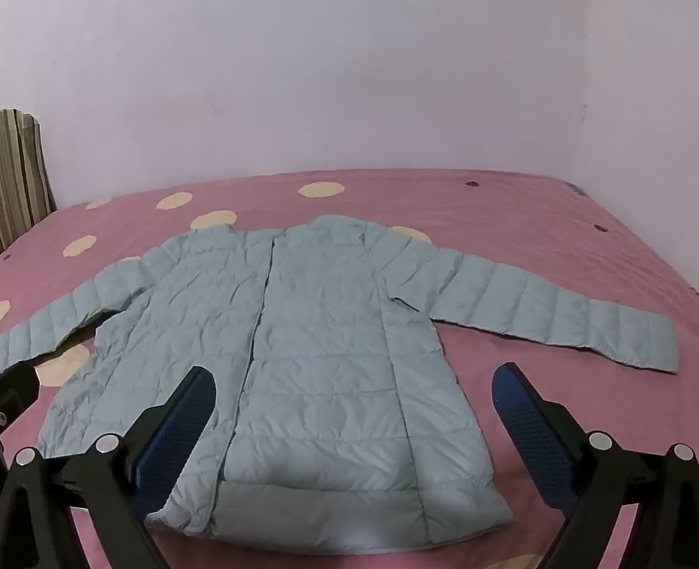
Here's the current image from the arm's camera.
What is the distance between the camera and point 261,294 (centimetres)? It's 46.6 centimeters away.
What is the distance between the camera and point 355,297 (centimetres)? It's 46.2 centimeters away.
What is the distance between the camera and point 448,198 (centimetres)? It's 75.2 centimeters away.
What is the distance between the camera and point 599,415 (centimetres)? It's 28.2 centimeters away.
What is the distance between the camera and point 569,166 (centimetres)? It's 91.1 centimeters away.
